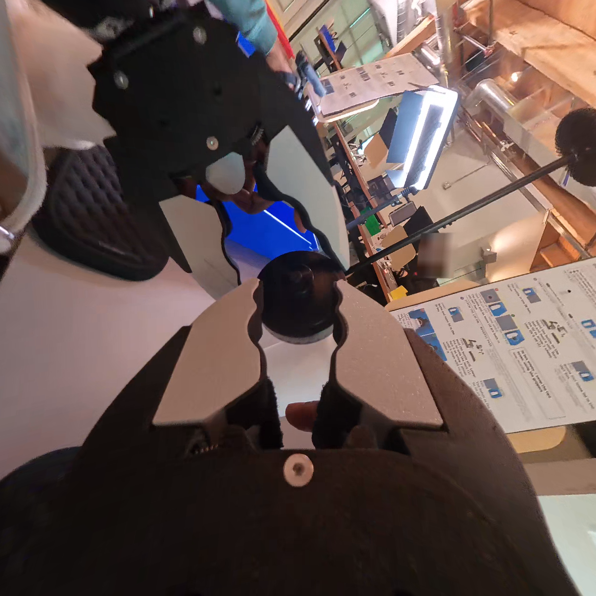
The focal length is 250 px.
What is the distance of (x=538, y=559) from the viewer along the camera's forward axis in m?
0.04

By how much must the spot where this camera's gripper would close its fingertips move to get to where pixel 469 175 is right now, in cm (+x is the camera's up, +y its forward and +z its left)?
(238.4, 472.7, -334.3)

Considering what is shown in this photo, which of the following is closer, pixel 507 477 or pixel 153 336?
pixel 507 477

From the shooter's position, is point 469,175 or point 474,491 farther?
point 469,175

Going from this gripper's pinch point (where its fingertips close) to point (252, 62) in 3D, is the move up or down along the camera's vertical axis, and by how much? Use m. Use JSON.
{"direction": "up", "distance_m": 0.103}

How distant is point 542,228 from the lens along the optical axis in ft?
14.54

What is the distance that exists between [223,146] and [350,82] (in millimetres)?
1222

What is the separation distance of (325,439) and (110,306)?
269mm

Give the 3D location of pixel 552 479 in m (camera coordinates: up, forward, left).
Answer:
(-2.573, 3.541, -3.598)

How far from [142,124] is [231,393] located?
12.9cm

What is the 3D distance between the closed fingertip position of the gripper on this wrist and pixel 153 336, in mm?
214

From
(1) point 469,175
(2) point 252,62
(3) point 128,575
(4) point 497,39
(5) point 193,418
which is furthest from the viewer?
(1) point 469,175

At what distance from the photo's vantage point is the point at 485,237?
4427mm

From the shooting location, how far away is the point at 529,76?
11.724 ft

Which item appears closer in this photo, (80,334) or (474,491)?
(474,491)

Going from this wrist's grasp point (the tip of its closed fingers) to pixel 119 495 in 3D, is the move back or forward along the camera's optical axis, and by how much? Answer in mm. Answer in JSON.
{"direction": "back", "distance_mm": 96}

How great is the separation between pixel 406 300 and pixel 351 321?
570 millimetres

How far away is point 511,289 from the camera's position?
1.779ft

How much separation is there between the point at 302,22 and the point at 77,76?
20.356 ft

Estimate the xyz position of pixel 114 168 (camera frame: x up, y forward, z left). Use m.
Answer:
(0.157, 0.301, 0.221)

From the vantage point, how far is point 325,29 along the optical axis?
362.6 cm

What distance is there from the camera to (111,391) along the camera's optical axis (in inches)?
8.93

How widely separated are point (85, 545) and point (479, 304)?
0.67 m

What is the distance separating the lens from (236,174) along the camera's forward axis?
15.2 centimetres

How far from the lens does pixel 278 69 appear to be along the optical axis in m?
0.47

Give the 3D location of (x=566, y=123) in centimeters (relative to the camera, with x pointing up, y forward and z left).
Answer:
(90.4, 129.2, -138.9)

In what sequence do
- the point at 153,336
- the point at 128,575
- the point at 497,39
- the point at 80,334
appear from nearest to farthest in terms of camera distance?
the point at 128,575
the point at 80,334
the point at 153,336
the point at 497,39
